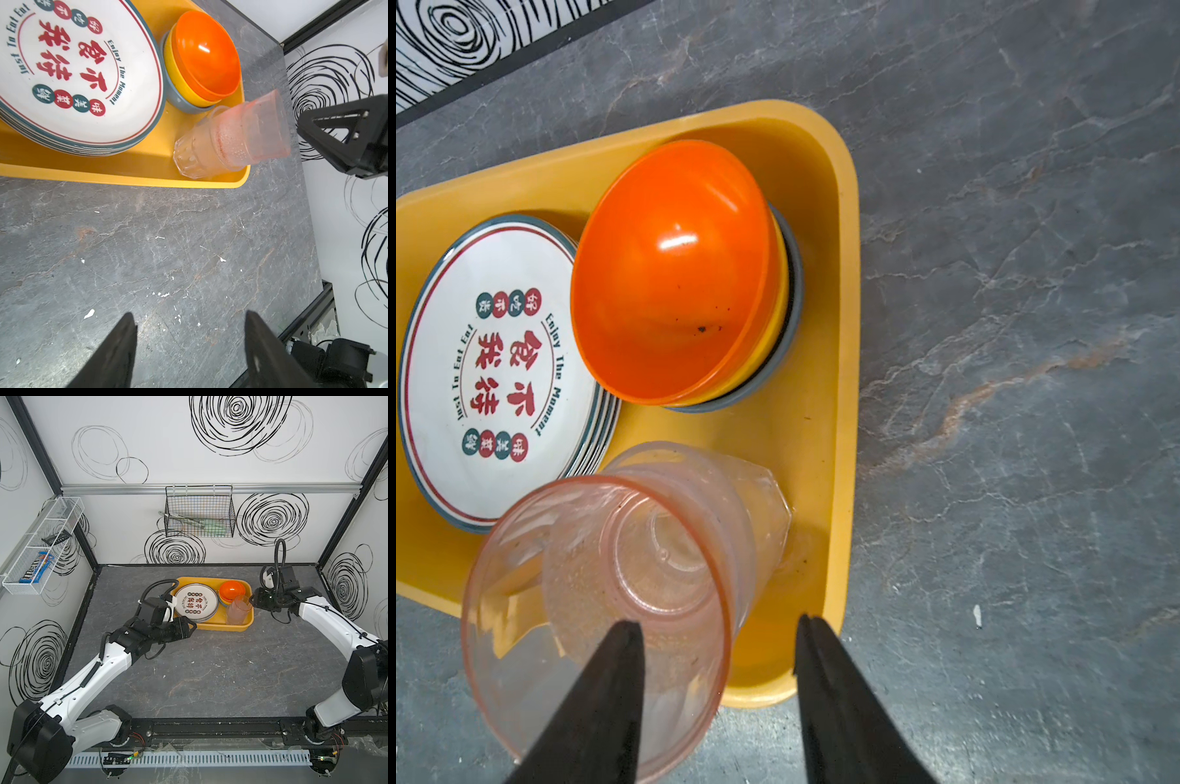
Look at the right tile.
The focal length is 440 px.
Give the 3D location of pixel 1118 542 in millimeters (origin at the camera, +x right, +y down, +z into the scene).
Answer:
(140, 61, 218)

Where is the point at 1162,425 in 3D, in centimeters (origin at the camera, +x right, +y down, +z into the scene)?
(15.6, 1.3, 21.8)

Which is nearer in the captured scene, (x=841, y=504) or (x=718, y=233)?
(x=841, y=504)

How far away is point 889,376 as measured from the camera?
0.247 meters

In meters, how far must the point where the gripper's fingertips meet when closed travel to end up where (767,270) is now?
0.122

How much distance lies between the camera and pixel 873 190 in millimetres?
258

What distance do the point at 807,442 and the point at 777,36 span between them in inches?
9.54

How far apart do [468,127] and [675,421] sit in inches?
13.32

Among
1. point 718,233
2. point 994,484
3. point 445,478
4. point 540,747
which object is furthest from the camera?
point 445,478

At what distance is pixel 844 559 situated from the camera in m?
0.174

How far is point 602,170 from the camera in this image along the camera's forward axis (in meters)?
0.236

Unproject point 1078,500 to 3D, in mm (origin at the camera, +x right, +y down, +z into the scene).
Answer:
(128, 46, 223)

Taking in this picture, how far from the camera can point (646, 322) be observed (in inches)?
8.75

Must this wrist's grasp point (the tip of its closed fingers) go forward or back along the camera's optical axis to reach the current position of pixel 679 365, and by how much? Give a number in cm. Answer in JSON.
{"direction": "forward", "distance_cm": 11.4}

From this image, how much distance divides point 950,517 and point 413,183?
52.8 cm

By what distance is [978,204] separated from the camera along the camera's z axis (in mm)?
244

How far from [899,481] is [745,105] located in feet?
0.615

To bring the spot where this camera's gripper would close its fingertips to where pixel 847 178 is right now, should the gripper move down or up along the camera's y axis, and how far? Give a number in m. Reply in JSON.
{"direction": "up", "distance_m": 0.131}

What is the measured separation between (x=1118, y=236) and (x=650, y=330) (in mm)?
223

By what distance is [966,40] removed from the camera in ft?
0.827

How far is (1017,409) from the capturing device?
23.1 centimetres

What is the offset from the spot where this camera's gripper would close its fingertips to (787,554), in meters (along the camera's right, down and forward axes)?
(0.014, 0.035, 0.154)

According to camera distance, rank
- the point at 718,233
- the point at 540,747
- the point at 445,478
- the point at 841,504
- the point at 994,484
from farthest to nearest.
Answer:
the point at 445,478 → the point at 994,484 → the point at 718,233 → the point at 841,504 → the point at 540,747

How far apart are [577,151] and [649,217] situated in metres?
0.065

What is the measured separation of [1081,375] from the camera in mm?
226

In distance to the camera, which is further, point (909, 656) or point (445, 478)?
point (445, 478)

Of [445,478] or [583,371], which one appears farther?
[445,478]
